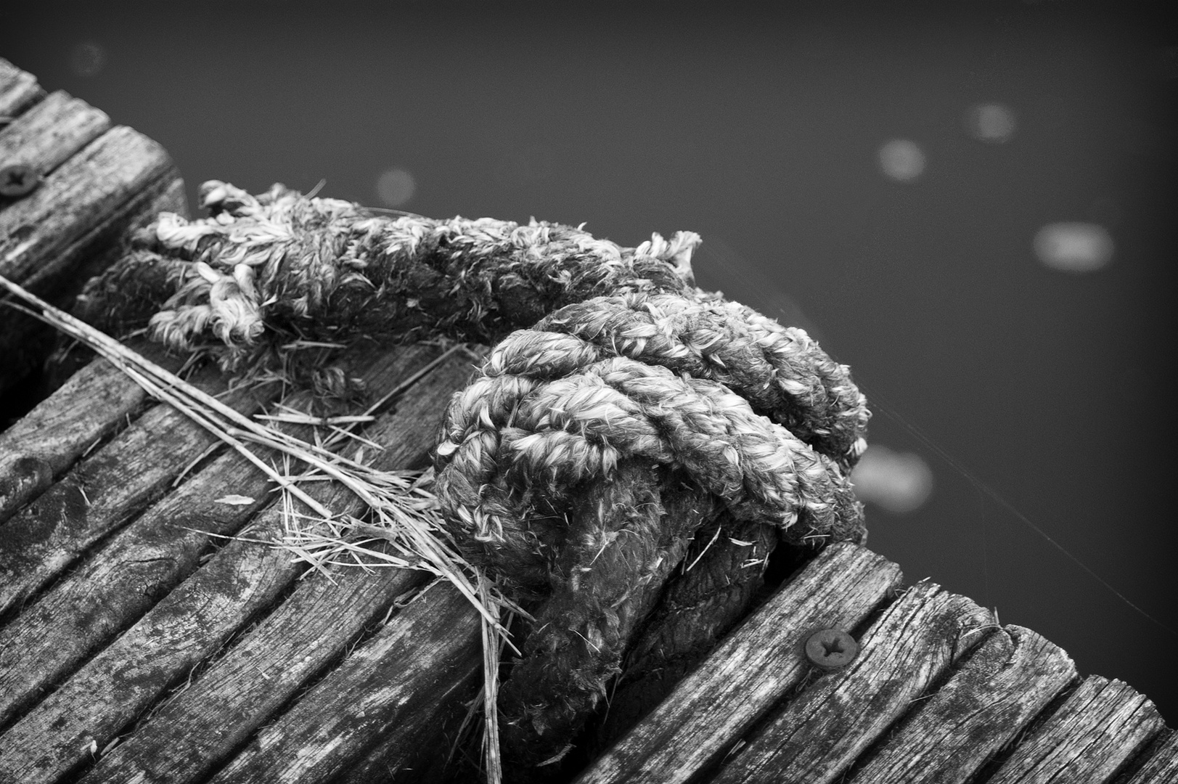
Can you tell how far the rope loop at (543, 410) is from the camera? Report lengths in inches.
Maybe 25.2 in.

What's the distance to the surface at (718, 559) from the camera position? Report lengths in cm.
I'd say 67.0 cm.

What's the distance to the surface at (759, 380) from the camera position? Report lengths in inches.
It's about 26.5 in away.

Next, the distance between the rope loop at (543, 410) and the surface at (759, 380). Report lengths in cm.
They're about 10.3 cm apart.

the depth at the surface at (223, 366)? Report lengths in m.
The camera is 0.747 m from the surface at (223, 366).

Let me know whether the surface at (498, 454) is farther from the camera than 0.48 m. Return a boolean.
true

